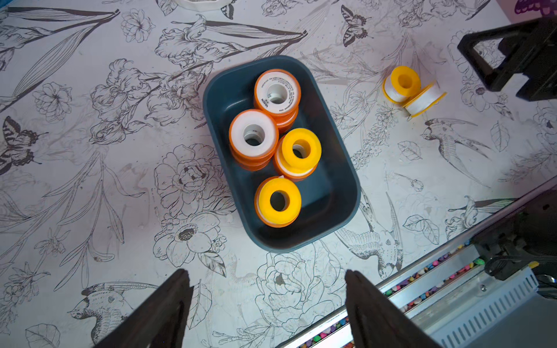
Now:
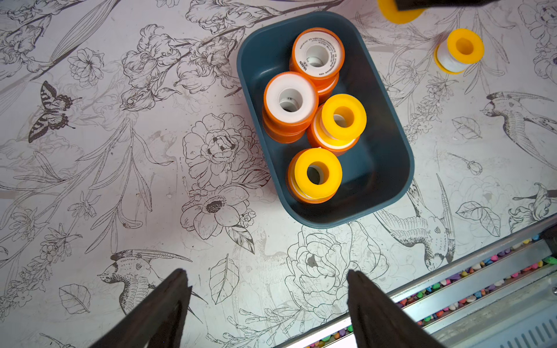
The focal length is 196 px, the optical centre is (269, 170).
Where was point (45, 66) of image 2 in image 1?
[8, 101]
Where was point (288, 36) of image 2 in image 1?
[250, 76]
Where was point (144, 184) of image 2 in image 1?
[115, 217]
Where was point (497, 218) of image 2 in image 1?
[436, 228]
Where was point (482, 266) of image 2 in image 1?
[426, 271]
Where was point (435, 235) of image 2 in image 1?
[386, 247]
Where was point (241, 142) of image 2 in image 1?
[211, 171]
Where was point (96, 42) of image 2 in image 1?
[63, 76]
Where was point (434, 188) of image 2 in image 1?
[384, 204]
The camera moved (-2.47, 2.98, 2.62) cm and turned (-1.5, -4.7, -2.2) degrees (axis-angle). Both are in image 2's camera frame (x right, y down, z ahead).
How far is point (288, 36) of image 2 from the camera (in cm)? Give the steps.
In image 1: (250, 76)
Lens distortion: small, but non-square pixels can throw off triangulation
Estimated depth ≈ 27.2 cm
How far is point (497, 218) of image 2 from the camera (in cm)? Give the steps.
In image 1: (436, 228)
Lens distortion: small
With the camera's turn undone = (436, 228) rotated by (1.5, 4.7, 2.2) degrees = (462, 234)
Parallax in x = 462 − 497 = -35 px
Pixels from centre = 462 − 269 = 193 px
Depth = (focal length × move right − pixels from centre × move ahead) ÷ parallax = (196 × (-2.47) − 193 × 2.62) ÷ (-35) = (-484.12 − 505.66) ÷ (-35) = -989.78 ÷ (-35) = 28.3 cm
